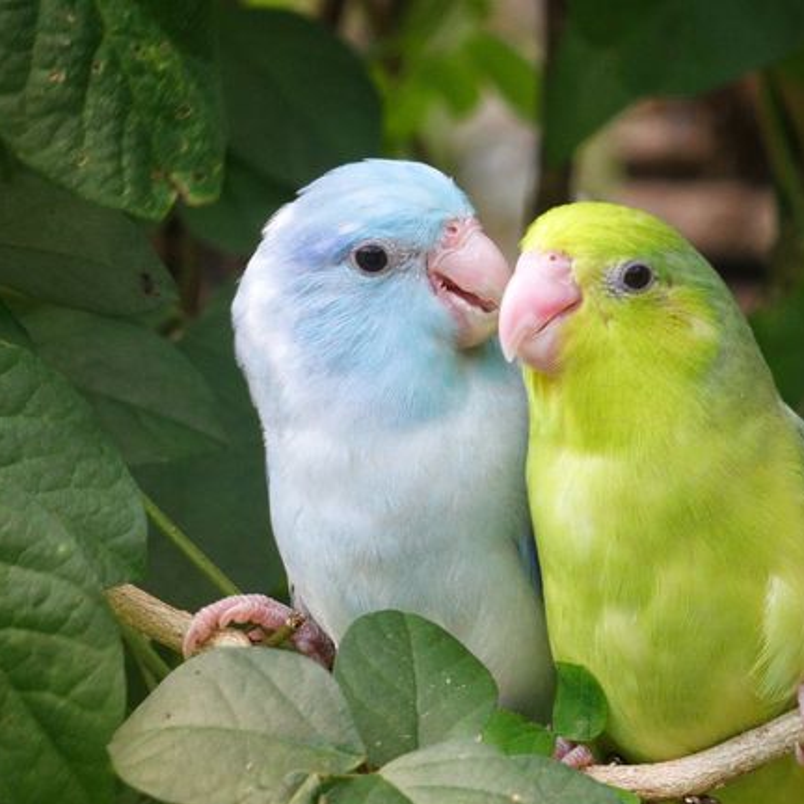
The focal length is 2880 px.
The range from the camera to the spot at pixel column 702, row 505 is 35 centimeters.
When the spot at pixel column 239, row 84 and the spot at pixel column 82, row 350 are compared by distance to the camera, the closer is the spot at pixel column 82, row 350.
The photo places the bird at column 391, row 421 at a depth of 36 centimeters.
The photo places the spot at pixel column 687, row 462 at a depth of 35 centimeters.
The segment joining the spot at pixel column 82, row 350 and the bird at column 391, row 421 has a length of 4 centimeters.
